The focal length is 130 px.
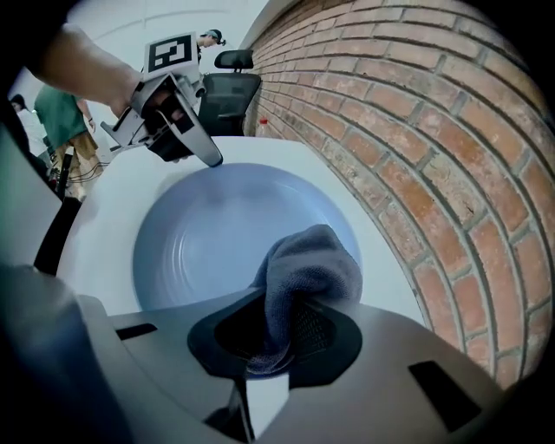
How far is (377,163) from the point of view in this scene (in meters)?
0.214

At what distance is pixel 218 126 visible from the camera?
844mm

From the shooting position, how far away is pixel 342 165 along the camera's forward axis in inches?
11.71

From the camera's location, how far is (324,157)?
35.1 centimetres

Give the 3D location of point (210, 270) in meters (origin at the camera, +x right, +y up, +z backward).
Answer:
(-0.074, -0.054, -0.133)

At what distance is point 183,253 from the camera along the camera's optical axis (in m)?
0.133

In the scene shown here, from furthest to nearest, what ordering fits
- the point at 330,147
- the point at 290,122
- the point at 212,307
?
the point at 290,122, the point at 330,147, the point at 212,307

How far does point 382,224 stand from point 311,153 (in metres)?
0.296

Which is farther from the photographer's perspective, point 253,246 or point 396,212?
point 396,212

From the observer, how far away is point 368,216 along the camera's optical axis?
253 millimetres

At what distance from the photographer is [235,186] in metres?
0.194

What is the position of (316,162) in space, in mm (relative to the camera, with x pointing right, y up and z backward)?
(114, 175, -349)

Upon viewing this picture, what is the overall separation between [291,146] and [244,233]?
341 mm

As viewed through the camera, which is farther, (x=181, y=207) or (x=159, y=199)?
(x=181, y=207)

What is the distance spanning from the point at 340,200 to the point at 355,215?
1.79 inches

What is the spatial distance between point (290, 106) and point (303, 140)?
8.71 inches

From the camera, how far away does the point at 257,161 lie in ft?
0.934

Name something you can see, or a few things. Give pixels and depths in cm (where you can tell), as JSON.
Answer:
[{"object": "plate", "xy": [209, 243], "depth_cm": 15.3}, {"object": "cloth", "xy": [309, 270], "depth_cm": 8.8}, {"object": "black office chair", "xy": [231, 82]}]
